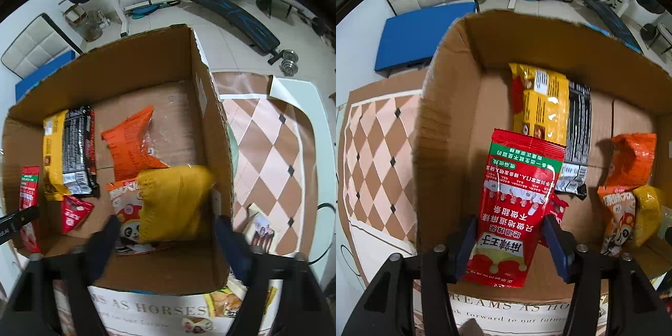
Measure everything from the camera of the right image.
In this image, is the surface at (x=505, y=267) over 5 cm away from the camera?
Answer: yep
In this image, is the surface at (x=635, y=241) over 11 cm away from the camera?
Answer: yep
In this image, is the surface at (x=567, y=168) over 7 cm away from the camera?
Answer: yep
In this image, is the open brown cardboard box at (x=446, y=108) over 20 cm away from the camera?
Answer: nope
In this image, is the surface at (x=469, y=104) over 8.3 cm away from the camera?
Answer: yep
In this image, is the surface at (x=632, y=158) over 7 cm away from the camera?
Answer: yep
